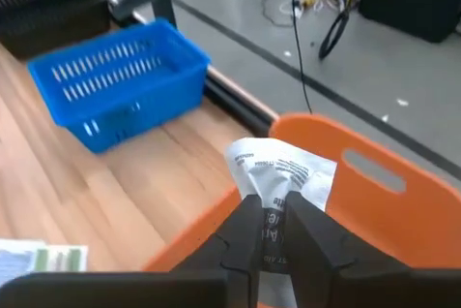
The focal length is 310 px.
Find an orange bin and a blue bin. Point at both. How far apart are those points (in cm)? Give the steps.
Orange bin: pixel (401, 204), depth ≈ 21.1 cm
Blue bin: pixel (119, 78), depth ≈ 37.0 cm
Gap across the image ≈ 28.3 cm
Depth gap = 37.0 − 21.1 = 15.9 cm
Total distance = √(gap across the image² + depth gap²) = √(28.3² + 15.9²) = 32.5 cm
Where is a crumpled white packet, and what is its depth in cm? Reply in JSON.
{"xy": [282, 175], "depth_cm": 10.9}
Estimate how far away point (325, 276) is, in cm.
6.8
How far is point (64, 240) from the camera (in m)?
0.250
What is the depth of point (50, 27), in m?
0.403
